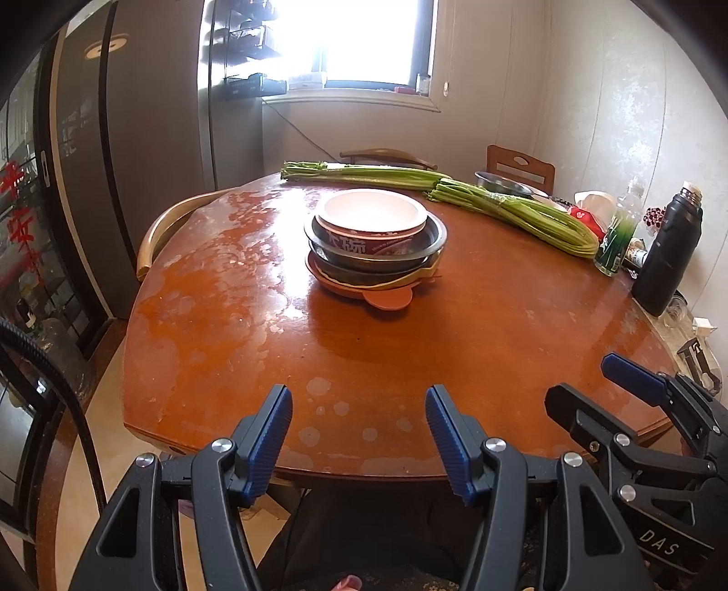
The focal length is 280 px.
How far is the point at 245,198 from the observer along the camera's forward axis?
51.6 cm

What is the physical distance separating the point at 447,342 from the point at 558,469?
0.196 metres

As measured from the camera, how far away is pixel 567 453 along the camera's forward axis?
6.4cm

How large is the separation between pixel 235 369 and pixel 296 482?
103 mm

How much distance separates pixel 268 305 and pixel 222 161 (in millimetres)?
907

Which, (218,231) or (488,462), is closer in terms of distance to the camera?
(488,462)

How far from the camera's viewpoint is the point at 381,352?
0.239m

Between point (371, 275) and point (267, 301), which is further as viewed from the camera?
point (267, 301)

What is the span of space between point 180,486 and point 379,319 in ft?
0.743

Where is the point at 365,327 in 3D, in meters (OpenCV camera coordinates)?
(0.004, 0.009, 0.261)

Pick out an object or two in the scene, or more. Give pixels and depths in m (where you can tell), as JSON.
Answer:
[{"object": "steel bowl", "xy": [501, 182]}, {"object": "white paper bowl", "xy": [371, 214], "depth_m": 0.267}, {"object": "black flask", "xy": [669, 255]}, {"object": "orange plate", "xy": [387, 298], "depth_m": 0.250}, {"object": "round wooden table", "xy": [501, 346], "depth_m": 0.255}, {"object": "green bottle", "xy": [617, 241]}]

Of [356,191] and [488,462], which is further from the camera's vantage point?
[356,191]

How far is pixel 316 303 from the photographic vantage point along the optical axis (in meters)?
0.279

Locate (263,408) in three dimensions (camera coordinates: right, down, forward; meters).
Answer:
(-0.038, 0.035, 0.100)

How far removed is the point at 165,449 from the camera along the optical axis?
163 millimetres

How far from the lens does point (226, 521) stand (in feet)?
0.158

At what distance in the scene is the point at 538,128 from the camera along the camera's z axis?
110.4cm

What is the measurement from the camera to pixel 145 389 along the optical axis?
0.595 feet
